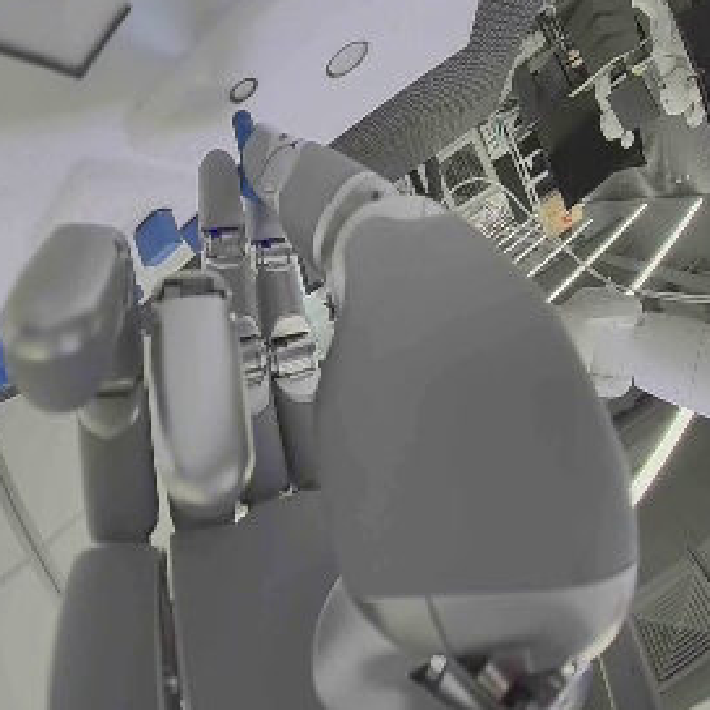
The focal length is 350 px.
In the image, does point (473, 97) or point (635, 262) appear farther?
point (635, 262)

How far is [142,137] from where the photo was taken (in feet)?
0.34

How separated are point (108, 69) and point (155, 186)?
7.2cm

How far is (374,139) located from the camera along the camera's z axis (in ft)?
0.96

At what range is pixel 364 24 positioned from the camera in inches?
4.64

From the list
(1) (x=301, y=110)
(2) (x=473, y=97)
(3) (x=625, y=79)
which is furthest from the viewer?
(3) (x=625, y=79)

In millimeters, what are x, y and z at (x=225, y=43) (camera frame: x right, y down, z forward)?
(-41, -77, 86)

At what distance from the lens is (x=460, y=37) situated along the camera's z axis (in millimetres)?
183

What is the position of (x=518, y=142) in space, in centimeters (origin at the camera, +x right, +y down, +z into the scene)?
(147.9, -147.2, 267.9)

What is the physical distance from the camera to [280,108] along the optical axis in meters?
0.14

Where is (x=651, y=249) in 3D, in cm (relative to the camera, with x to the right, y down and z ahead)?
(296.7, -70.7, 269.8)

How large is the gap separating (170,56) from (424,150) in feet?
1.44

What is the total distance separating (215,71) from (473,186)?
98.96 inches

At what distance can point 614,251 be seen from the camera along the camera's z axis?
3.04 meters

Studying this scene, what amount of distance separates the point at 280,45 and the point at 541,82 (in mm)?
2587

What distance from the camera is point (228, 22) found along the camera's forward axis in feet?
0.26

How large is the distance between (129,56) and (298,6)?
5.5cm

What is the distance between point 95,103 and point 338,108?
0.14m

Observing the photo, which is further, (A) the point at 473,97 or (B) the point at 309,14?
(A) the point at 473,97

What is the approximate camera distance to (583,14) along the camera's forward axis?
1.01 meters

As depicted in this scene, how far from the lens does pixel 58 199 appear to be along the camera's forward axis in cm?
10.0

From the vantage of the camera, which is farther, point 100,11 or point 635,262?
point 635,262

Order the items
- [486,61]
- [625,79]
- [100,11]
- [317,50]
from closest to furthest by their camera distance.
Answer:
[100,11] → [317,50] → [486,61] → [625,79]
